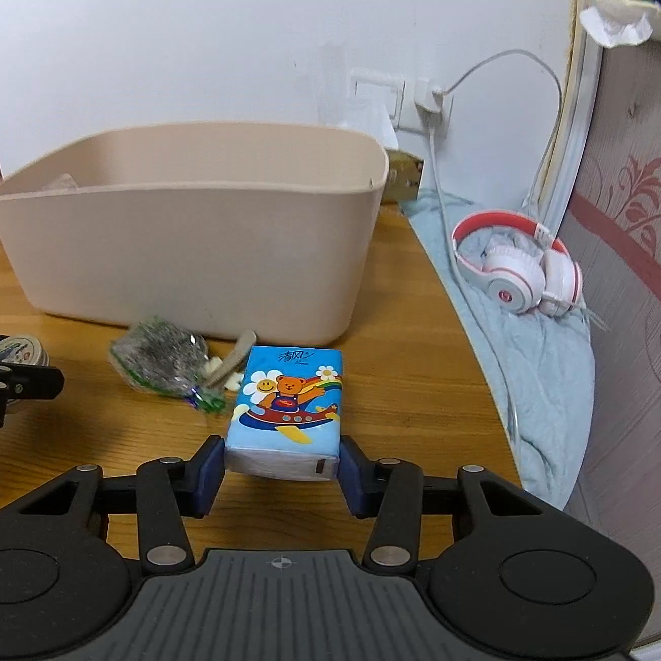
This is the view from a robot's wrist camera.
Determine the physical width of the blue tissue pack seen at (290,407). ~0.041m
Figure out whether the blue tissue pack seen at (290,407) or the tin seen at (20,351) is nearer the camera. The blue tissue pack
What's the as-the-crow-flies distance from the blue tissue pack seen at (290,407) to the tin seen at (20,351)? ~0.176m
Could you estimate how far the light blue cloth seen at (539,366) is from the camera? ~0.408m
